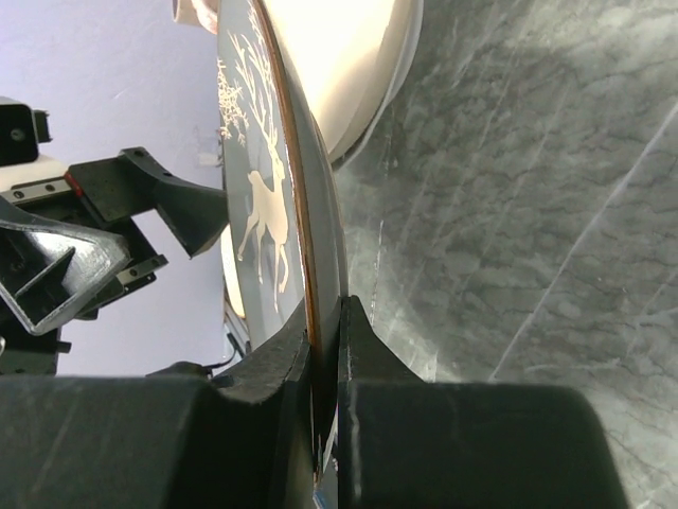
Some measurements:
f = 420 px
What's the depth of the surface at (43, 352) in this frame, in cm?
34.0 cm
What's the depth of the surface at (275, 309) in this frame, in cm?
23.0 cm
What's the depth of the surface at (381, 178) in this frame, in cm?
30.1 cm
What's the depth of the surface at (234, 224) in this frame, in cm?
28.3 cm
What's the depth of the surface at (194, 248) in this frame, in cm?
32.2 cm
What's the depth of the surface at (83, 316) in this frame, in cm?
26.7 cm
